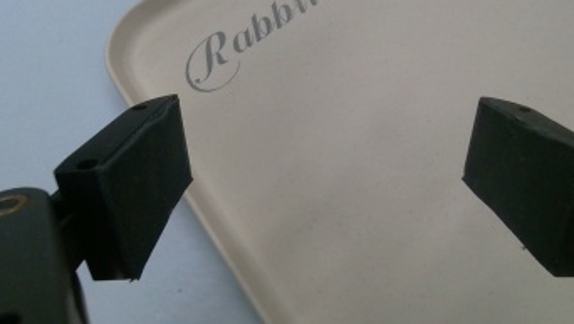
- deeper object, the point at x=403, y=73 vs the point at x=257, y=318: point at x=403, y=73
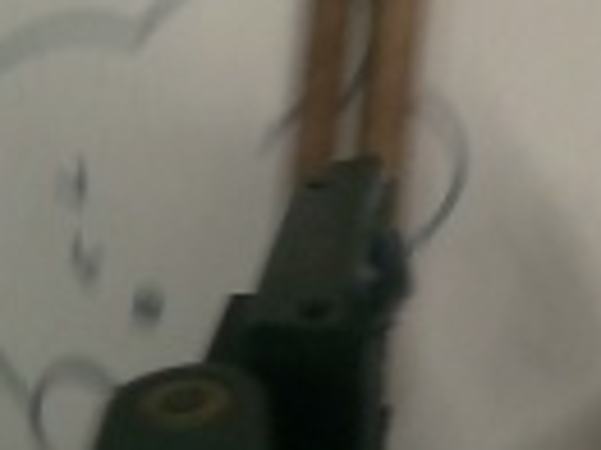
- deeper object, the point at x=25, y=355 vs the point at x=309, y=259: point at x=25, y=355
